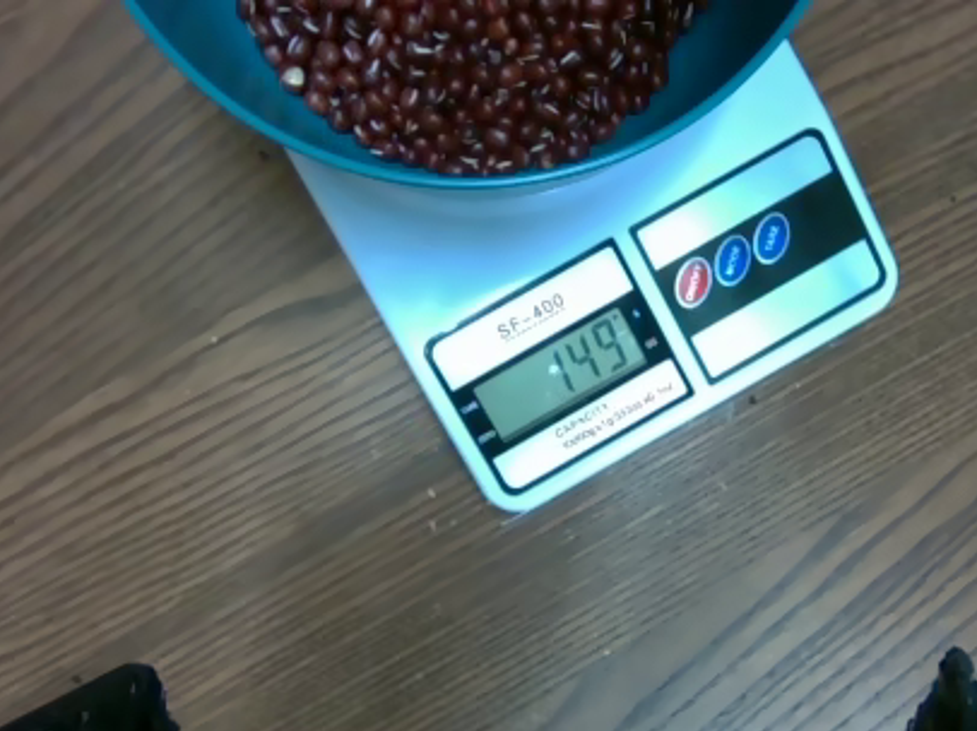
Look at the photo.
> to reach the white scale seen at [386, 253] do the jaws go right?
no
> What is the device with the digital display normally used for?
It is used to weigh things, such as cooking ingredients.
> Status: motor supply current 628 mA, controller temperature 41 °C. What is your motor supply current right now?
628 mA
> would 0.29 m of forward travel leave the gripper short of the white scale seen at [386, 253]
no
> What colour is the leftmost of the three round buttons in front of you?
Red
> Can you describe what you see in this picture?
A blue bowl of small dark red beans sits on a white digital kitchen scale reading 149, on a wooden surface, with dark gripper tips at the bottom corners.
